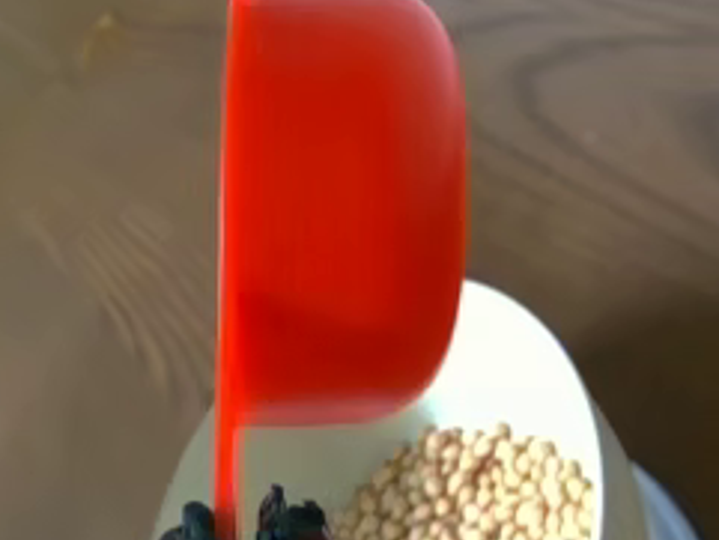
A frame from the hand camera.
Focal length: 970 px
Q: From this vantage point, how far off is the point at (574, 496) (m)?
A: The point at (574, 496) sits about 0.312 m away.
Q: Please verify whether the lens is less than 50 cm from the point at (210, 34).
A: No.
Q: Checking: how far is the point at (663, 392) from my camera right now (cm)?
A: It's about 36.4 cm away.
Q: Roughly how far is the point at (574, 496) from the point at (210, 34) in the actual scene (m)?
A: 0.585 m
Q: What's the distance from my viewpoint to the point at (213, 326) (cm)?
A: About 56.9 cm.
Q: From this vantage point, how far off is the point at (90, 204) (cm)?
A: About 77.3 cm.
